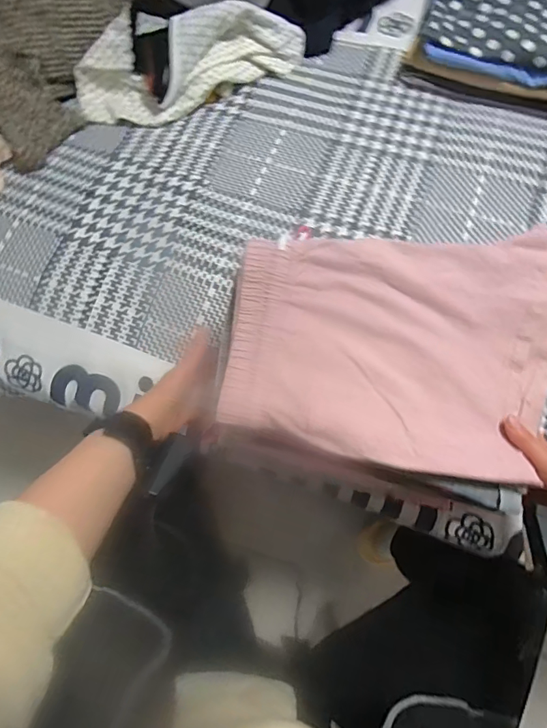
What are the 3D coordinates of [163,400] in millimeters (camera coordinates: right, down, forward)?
(-116, 38, 451)

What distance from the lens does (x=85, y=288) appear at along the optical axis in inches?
23.14

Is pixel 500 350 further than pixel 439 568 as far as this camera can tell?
No

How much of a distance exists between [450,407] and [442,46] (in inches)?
21.57

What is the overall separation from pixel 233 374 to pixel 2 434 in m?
1.380

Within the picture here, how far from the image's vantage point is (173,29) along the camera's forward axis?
2.054 ft

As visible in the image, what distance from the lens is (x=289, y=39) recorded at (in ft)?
2.249

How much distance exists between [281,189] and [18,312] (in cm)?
41.0

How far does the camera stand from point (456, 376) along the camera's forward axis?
1.431ft

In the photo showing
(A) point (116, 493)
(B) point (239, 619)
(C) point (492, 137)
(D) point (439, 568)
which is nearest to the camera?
(A) point (116, 493)

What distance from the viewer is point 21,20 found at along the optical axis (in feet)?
2.014

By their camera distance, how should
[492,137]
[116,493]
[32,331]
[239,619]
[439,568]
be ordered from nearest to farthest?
[116,493] → [239,619] → [439,568] → [32,331] → [492,137]

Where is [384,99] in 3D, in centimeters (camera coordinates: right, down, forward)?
(17.6, -41.7, 68.3)

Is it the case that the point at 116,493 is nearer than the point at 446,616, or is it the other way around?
the point at 116,493

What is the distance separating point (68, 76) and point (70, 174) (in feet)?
0.516

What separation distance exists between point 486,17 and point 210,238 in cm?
51.9

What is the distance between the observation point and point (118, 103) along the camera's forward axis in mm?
684

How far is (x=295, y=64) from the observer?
27.81 inches

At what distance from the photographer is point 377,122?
66.8 cm

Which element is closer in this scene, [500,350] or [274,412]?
[274,412]

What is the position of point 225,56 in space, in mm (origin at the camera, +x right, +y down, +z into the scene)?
(-74, -477, 665)

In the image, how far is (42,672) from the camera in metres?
0.260

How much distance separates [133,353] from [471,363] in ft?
1.341
